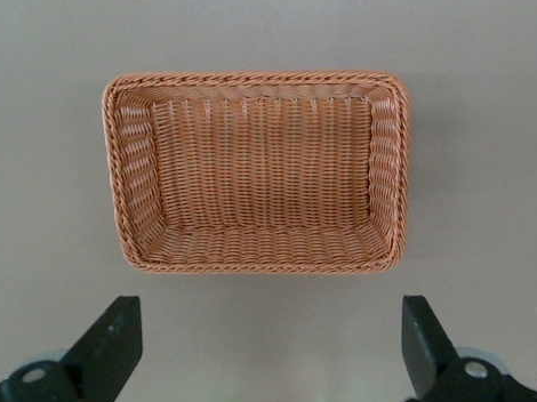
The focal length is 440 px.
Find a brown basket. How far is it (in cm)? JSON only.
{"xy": [245, 173], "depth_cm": 56.3}
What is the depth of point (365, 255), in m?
0.541
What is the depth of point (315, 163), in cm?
55.9
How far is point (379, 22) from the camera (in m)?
0.522
